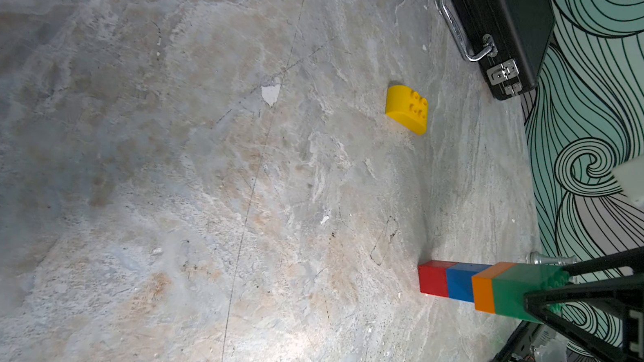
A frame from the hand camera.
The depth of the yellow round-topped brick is 315 mm.
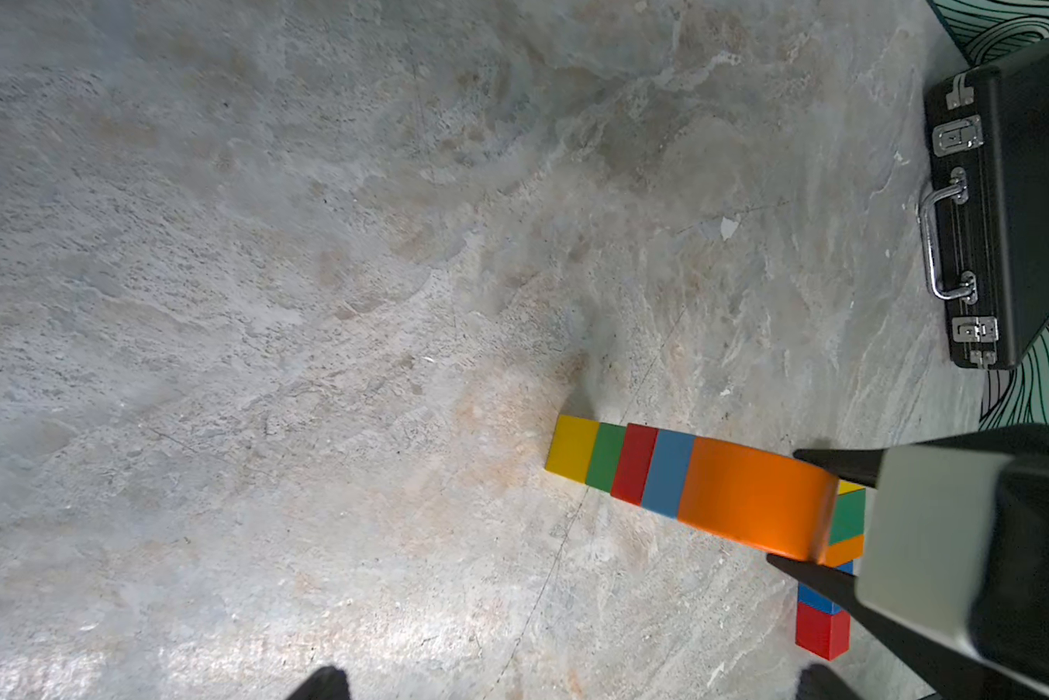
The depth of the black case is 535 mm.
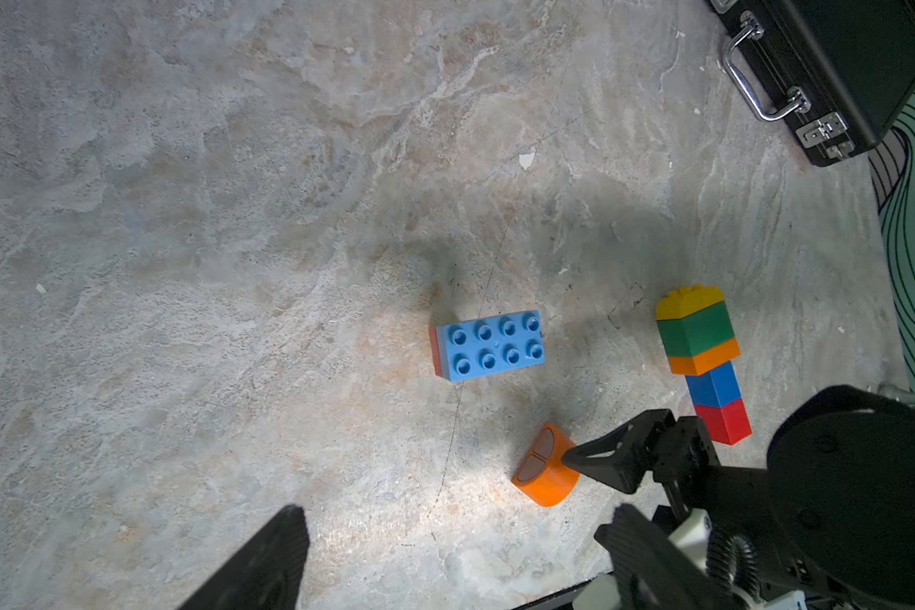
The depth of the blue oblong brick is 217 mm.
